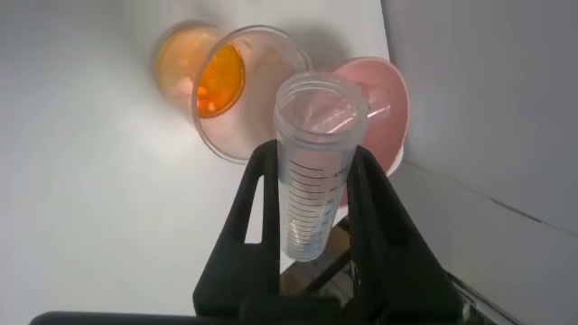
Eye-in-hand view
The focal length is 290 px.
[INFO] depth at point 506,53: 25.5 centimeters.
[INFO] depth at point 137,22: 20.7 centimeters.
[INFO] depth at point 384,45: 34.8 centimeters.
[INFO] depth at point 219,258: 7.8 centimeters.
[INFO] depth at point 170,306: 32.3 centimeters.
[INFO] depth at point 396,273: 7.2 centimeters.
